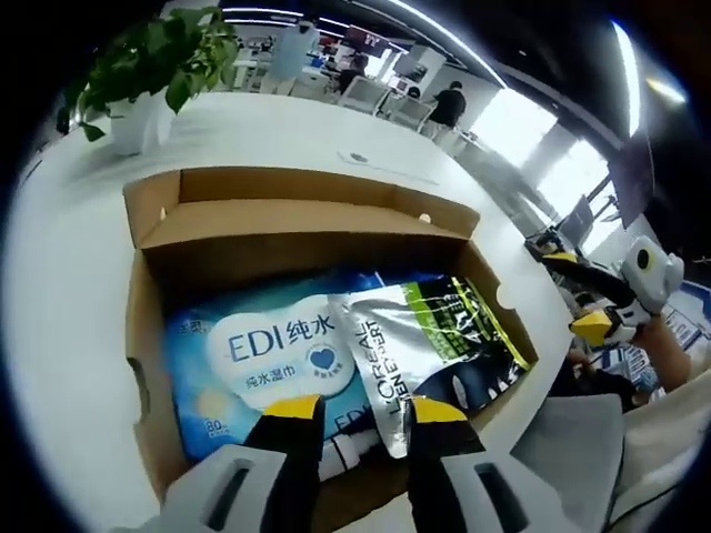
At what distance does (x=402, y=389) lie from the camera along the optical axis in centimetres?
13.5

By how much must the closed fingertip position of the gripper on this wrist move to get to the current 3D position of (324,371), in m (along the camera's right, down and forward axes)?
(-0.024, 0.002, 0.019)

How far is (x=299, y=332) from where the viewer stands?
15.2 cm

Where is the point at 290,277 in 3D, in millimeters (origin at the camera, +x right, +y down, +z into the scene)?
(-56, -10, 167)

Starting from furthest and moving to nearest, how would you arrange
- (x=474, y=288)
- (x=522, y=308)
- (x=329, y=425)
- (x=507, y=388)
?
1. (x=522, y=308)
2. (x=474, y=288)
3. (x=507, y=388)
4. (x=329, y=425)

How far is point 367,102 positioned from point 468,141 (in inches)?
105.99

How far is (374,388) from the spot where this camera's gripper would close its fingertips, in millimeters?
13

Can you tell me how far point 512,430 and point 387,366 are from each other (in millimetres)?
244

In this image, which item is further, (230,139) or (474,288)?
(230,139)

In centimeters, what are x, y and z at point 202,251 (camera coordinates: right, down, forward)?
(-9.4, -2.3, 11.0)

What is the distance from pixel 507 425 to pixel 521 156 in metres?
4.929

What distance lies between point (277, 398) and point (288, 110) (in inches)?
29.90

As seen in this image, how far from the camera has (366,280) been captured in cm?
18.9

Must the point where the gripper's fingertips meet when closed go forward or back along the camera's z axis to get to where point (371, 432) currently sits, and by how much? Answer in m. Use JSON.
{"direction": "forward", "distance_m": 0.020}

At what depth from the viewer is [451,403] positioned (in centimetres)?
13.6

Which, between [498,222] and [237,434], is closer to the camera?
[237,434]

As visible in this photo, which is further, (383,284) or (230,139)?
(230,139)

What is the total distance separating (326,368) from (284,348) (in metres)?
0.030

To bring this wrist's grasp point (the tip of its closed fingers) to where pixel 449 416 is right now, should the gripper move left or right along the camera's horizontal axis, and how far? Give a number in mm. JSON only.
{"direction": "right", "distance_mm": 35}

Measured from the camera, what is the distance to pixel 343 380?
0.476 feet

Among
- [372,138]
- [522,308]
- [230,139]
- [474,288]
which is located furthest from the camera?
[372,138]

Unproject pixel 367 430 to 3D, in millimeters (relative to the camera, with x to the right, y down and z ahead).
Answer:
(1, 97, 143)

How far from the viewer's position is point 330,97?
1906mm

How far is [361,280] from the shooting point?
0.616 ft

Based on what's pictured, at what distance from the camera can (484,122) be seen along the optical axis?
3.493 m

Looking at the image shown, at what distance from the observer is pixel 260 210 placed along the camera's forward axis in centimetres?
20.5

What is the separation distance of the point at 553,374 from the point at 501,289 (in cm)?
32.4
